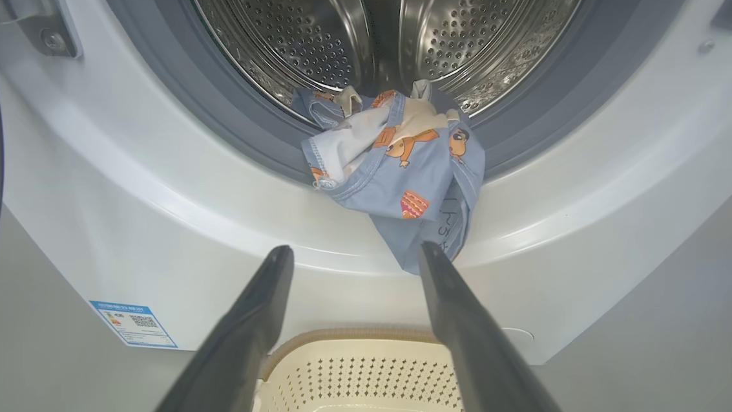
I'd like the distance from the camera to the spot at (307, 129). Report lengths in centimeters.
about 25.0 centimeters
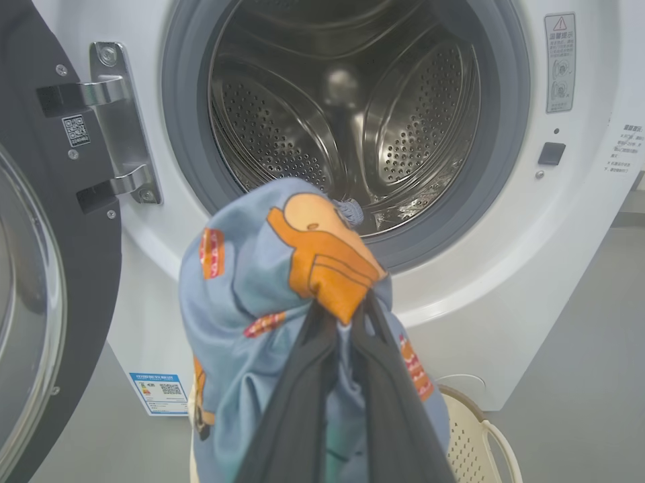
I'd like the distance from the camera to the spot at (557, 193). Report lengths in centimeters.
about 30.7 centimeters
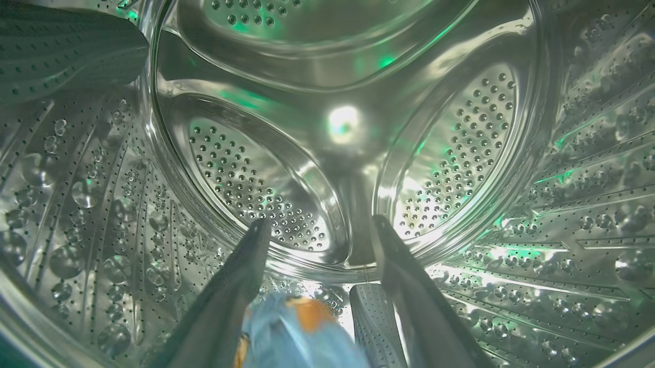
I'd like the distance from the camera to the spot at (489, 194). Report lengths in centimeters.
about 33.9 centimeters
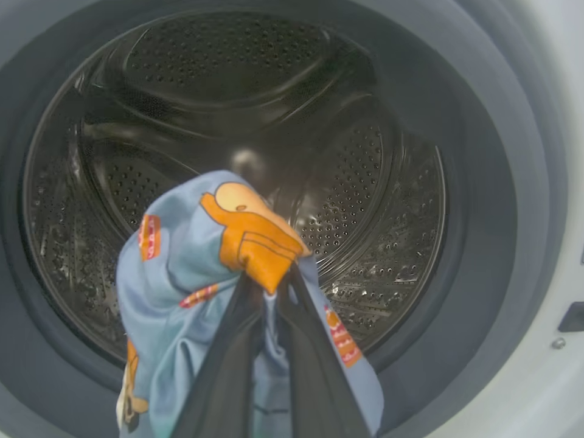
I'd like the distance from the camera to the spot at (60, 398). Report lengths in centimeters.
about 18.7 centimeters
